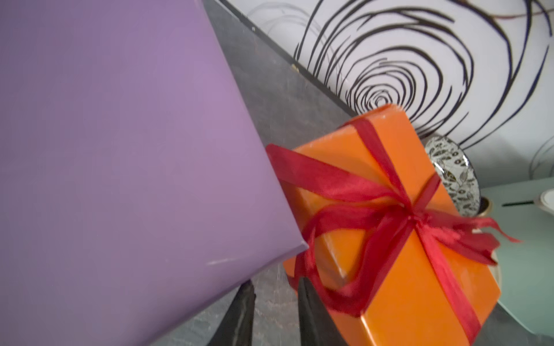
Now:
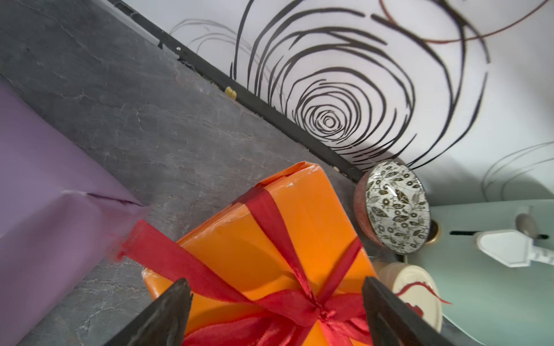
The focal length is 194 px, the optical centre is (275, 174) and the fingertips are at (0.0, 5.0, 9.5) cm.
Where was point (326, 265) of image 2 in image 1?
[416, 187]
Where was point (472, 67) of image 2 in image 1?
[535, 41]
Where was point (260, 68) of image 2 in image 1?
[324, 49]
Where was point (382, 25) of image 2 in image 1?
[453, 4]
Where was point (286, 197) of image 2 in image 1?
[381, 126]
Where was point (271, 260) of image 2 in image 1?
[375, 172]
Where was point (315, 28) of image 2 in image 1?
[387, 8]
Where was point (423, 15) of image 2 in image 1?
out of view
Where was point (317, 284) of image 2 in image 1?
[411, 199]
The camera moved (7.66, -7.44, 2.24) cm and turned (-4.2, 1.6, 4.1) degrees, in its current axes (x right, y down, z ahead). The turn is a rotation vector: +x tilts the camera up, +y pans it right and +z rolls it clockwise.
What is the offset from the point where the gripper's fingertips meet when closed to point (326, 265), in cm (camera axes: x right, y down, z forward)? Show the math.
In image 1: (416, 187)
Lens distortion: small
Without the rotation = (416, 187) rotated by (4.2, -1.6, -4.1) degrees = (408, 163)
Shift in y = 163 - 265 = -102 px
Pixels from centre = 163 - 174 = -11 px
Depth = (focal length × move down - pixels from centre × move ahead) / shift = (194 × (-7.44) - (-11) × 2.24) / (-102) = (-1443.36 - (-24.64)) / (-102) = -1418.72 / (-102) = 13.9 cm
Right of the camera ≈ 3.7 cm
Down from the camera ≈ 6.1 cm
From the fingertips = (right, down, depth) - fingertips = (3.7, 6.1, 13.9) - (0.0, 5.0, 9.5) = (3.7, 1.1, 4.4) cm
Between the fingers? no
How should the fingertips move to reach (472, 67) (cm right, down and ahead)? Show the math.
In image 1: (535, 41)
Lens distortion: small
Without the rotation = (535, 41) rotated by (4.2, -1.6, -4.1) degrees = (524, 5)
Shift in y = 5 - 67 = -62 px
Pixels from centre = 5 - 174 = -169 px
Depth = (focal length × move down - pixels from centre × move ahead) / shift = (194 × (-7.44) - (-169) × 2.24) / (-62) = (-1443.36 - (-378.56)) / (-62) = -1064.8 / (-62) = 17.2 cm
Right of the camera ≈ 17.6 cm
Down from the camera ≈ -9.0 cm
From the fingertips = (right, down, depth) - fingertips = (17.6, -9.0, 17.2) - (0.0, 5.0, 9.5) = (17.6, -14.0, 7.7) cm
Between the fingers? no
